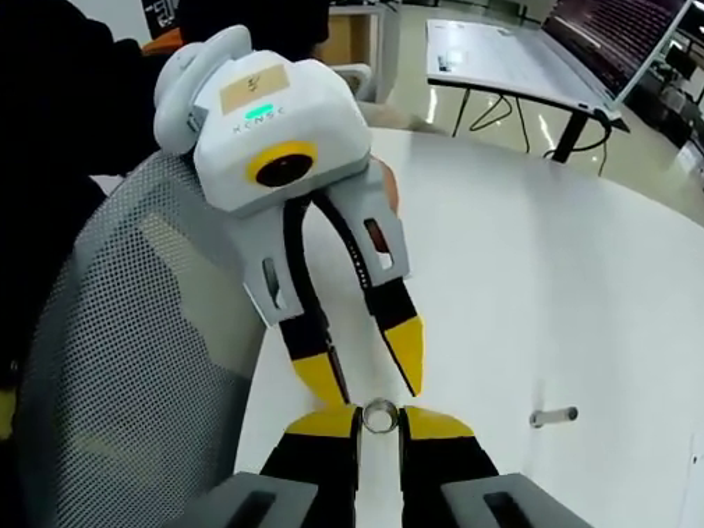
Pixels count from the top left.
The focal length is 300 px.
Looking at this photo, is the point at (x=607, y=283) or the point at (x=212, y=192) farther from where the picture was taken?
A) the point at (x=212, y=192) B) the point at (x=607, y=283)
B
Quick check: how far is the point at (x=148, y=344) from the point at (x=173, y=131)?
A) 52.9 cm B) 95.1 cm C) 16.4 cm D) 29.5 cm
C
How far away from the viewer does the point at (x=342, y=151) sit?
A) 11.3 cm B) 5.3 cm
A
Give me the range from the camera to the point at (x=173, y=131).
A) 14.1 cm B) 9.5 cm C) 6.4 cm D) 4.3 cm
B
